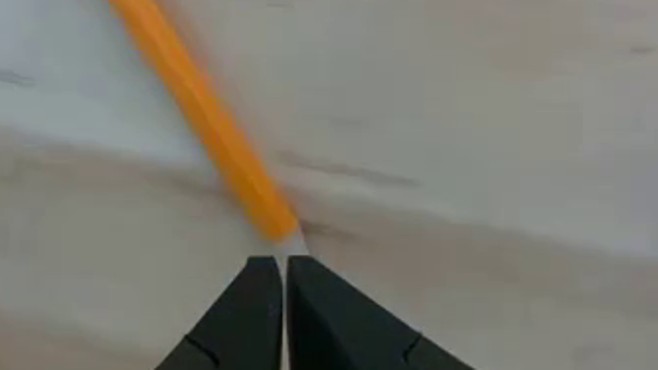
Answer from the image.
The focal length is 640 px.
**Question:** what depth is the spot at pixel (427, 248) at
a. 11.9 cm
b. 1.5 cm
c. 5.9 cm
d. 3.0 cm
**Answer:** a

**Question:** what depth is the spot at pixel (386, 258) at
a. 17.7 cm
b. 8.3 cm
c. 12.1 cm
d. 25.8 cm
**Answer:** c

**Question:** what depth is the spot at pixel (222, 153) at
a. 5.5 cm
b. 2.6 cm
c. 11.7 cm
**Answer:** c

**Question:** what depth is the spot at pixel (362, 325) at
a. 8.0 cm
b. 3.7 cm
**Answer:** a

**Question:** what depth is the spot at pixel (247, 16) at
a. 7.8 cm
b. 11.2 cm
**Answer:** b

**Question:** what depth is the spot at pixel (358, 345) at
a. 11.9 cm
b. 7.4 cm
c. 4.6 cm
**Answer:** b

